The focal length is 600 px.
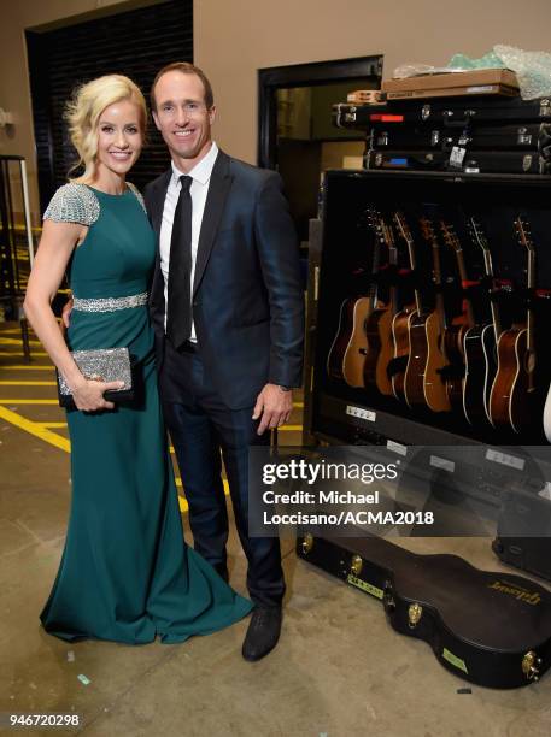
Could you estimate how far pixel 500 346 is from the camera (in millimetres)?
2549

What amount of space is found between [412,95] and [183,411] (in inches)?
61.2

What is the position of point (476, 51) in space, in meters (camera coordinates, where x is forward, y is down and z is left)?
(3.34, -1.77, -1.12)

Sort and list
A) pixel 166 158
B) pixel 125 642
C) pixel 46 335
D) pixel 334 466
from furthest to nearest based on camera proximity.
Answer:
pixel 166 158 → pixel 334 466 → pixel 125 642 → pixel 46 335

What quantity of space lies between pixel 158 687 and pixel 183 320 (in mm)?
1136

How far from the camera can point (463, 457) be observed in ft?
8.30

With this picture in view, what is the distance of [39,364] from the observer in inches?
210

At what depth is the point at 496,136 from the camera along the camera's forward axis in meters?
2.25

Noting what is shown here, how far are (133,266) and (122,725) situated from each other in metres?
1.32

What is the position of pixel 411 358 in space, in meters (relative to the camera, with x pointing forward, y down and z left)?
(2.77, -0.05, -0.63)

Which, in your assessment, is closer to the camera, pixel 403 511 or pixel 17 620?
pixel 17 620

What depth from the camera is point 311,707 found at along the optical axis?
5.90ft

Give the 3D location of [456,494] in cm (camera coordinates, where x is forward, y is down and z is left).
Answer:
(289, 61, -87)

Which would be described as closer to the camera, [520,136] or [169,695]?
[169,695]

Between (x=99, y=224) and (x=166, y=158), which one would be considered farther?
(x=166, y=158)

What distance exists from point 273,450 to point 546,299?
58.8 inches

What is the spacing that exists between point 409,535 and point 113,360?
1672 millimetres

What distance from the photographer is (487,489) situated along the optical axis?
2.70 metres

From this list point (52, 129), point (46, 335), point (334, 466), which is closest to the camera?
point (46, 335)

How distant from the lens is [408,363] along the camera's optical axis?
279cm

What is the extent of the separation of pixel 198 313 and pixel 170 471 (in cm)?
62

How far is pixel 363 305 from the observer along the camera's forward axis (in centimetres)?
291

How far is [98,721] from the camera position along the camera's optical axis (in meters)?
1.73
